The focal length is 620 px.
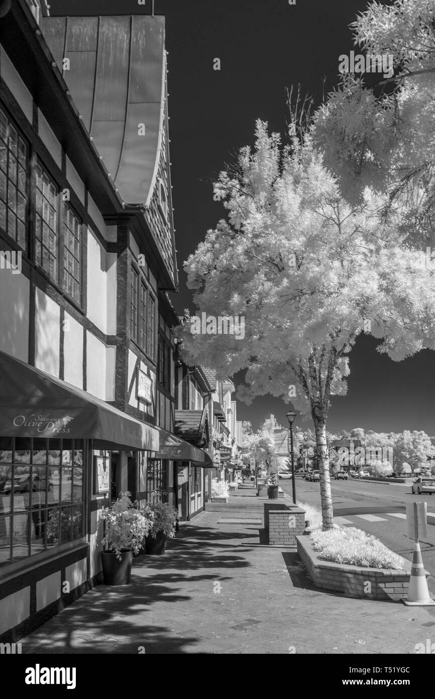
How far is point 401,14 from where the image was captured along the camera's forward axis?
652 centimetres

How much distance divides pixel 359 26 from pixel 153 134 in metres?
9.80

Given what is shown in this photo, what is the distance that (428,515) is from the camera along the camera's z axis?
973 inches

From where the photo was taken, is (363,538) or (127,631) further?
(363,538)

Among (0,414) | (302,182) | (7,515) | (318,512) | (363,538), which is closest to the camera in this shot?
(0,414)

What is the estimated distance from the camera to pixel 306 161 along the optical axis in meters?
14.9

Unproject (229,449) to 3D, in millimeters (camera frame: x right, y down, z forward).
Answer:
(1003, 8130, 50625)

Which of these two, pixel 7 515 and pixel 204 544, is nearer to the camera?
pixel 7 515

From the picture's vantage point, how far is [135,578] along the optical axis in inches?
439

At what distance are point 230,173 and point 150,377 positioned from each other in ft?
19.6

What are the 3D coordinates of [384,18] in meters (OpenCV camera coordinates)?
(1.74, -3.46, 6.49)

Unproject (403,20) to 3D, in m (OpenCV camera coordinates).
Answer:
(1.93, -3.40, 6.43)

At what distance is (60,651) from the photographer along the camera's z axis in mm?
6586

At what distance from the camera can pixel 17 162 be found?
25.1 ft

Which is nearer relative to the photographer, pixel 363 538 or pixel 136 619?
pixel 136 619

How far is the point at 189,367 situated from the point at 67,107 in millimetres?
15643

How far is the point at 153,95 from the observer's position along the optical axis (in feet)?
53.8

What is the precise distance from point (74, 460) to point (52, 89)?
5.37 meters

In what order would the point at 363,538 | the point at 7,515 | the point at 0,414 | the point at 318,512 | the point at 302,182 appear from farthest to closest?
the point at 318,512 → the point at 302,182 → the point at 363,538 → the point at 7,515 → the point at 0,414

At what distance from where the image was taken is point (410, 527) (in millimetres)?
9492

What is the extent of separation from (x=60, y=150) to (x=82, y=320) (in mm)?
2607

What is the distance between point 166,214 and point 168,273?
4957mm

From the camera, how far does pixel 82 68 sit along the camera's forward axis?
17.3 m
